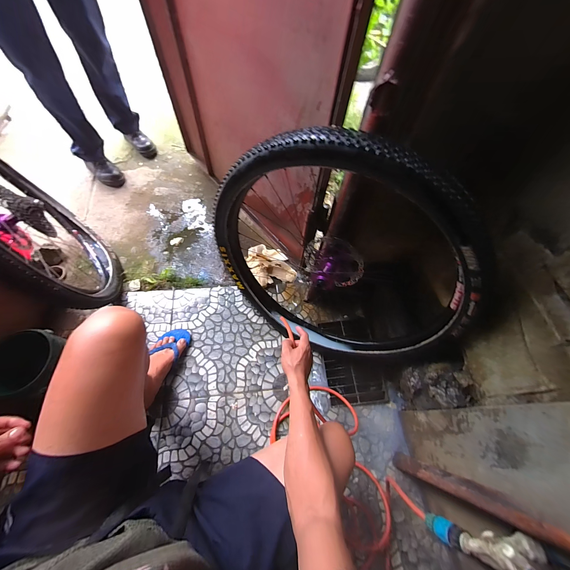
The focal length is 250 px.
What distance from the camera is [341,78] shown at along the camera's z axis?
1.494 feet

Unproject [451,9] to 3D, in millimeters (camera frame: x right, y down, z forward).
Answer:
(203, -335, 300)

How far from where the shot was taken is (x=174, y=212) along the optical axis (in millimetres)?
1205

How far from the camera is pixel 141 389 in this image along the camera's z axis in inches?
18.59

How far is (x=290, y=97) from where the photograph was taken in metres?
0.597

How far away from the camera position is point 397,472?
29.31 inches

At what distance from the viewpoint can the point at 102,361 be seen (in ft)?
1.288

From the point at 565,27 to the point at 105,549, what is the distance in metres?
1.072

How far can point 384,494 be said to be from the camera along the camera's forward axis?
0.691 meters

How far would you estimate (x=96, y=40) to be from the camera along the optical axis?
0.978m

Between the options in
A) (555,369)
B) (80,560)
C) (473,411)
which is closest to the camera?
(80,560)

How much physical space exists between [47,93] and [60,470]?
4.381ft

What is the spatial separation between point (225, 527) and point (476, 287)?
0.639 metres

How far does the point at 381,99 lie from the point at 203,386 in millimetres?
871

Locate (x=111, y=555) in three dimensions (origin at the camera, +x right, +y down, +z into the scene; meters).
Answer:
(-0.222, 0.346, 0.315)

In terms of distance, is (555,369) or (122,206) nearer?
(555,369)

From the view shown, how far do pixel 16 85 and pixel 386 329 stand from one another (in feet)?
7.941

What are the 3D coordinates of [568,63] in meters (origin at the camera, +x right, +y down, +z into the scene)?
(0.491, -0.383, 0.427)

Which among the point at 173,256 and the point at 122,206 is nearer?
the point at 173,256

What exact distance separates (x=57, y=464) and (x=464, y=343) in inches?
32.20

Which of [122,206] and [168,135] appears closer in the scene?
[122,206]

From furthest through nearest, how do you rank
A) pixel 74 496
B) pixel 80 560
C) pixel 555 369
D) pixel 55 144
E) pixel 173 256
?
pixel 55 144 > pixel 173 256 > pixel 555 369 > pixel 74 496 > pixel 80 560

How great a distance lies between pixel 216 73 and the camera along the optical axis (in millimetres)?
778
